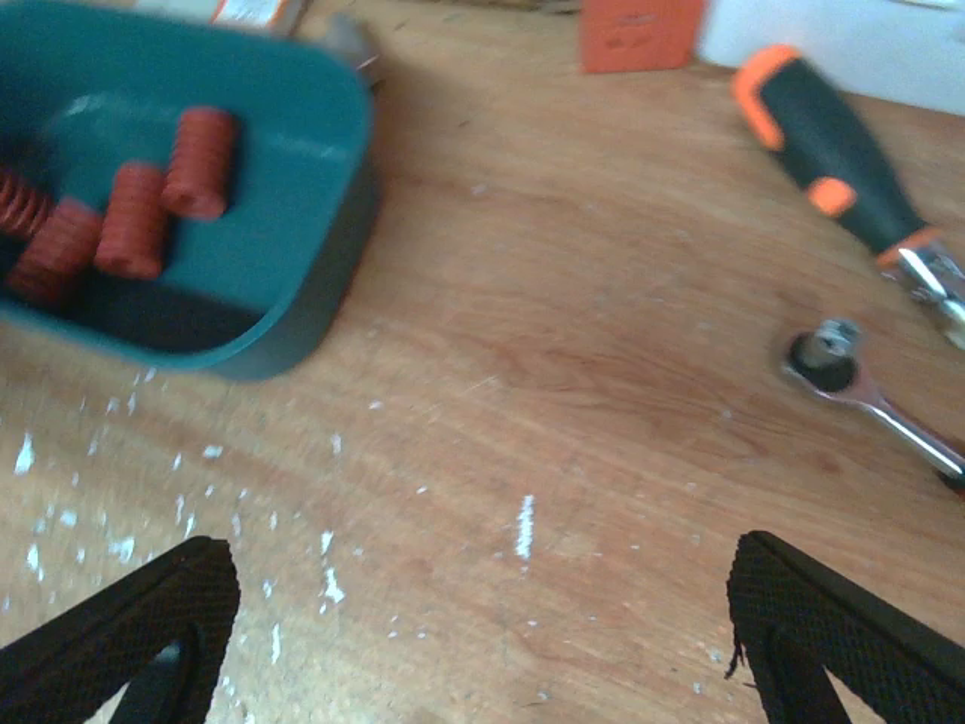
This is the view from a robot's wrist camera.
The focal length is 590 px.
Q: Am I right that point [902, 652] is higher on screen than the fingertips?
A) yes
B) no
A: B
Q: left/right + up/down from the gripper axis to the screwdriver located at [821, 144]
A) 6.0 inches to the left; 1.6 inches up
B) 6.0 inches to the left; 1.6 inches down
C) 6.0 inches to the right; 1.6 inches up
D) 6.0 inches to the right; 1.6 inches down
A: C
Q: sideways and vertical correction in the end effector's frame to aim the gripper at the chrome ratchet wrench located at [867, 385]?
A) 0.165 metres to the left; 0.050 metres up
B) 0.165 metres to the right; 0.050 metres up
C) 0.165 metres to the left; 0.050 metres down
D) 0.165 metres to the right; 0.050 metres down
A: D
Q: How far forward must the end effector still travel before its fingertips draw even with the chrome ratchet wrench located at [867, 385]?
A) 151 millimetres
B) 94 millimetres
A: A
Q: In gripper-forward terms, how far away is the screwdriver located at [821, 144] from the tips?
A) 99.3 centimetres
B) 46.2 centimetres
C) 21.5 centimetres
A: C
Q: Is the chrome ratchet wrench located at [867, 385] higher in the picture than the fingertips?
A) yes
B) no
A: A
